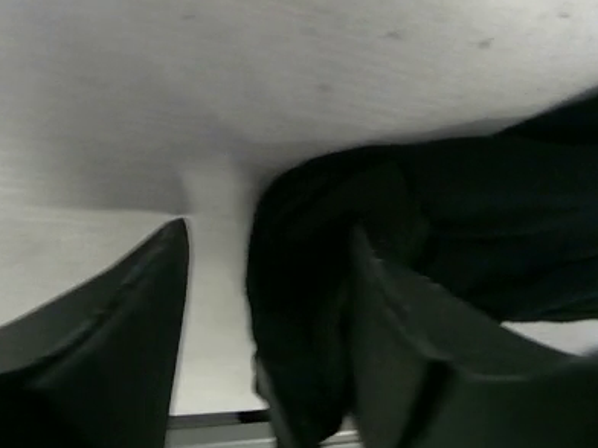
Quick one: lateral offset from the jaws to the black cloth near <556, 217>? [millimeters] 84 millimeters to the right
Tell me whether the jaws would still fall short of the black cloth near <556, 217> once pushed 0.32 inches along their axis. yes
